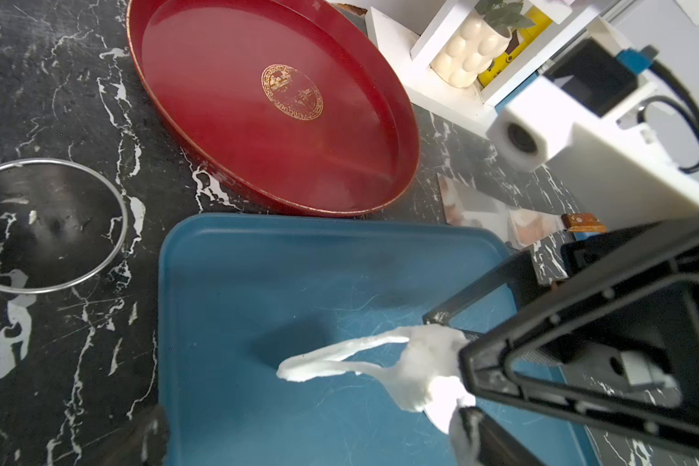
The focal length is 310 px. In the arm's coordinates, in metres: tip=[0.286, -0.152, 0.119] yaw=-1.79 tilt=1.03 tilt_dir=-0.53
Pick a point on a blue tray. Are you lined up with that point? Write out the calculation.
Blue tray: pixel (284, 454)
Spot straight below the gripper: (230, 422)
Gap right in the image ~ 0.034 m
Gap up in the image ~ -0.016 m
Image right, in the arm's axes = (cos(yaw), sin(yaw)) = (cos(-1.79), sin(-1.79)) = (-0.217, -0.976)
Image up, in the arm's axes = (-sin(yaw), cos(yaw)) = (0.976, -0.217)
Move = gap right * image right + gap up * image up = 0.034 * (-0.217, -0.976) + (-0.016) * (0.976, -0.217) = (-0.023, -0.030) m
Goal = tip + move = (0.286, -0.152) + (-0.023, -0.030) = (0.263, -0.182) m
Distance to move = sqrt((-0.023)**2 + (-0.030)**2) = 0.038 m
Lined up (within 0.02 m)? 0.038 >= 0.02, so no
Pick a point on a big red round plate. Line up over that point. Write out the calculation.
Big red round plate: pixel (278, 95)
Spot straight below the gripper: (230, 422)
Gap right in the image ~ 0.015 m
Gap up in the image ~ 0.277 m
Image right, in the arm's axes = (cos(yaw), sin(yaw)) = (cos(-1.79), sin(-1.79)) = (-0.217, -0.976)
Image up, in the arm's axes = (-sin(yaw), cos(yaw)) = (0.976, -0.217)
Move = gap right * image right + gap up * image up = 0.015 * (-0.217, -0.976) + 0.277 * (0.976, -0.217) = (0.267, -0.075) m
Goal = tip + move = (0.286, -0.152) + (0.267, -0.075) = (0.553, -0.227) m
Distance to move = sqrt(0.267**2 + (-0.075)**2) = 0.277 m
Already lined up (within 0.02 m)? 0.277 >= 0.02, so no
